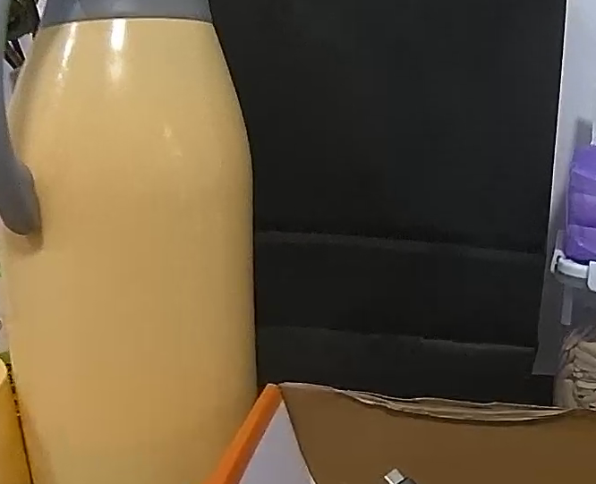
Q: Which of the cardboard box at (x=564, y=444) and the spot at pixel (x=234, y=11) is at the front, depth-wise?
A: cardboard box at (x=564, y=444)
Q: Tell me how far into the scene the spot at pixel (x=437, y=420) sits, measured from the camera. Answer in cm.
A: 31.3
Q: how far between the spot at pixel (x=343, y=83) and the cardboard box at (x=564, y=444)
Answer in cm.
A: 24.7
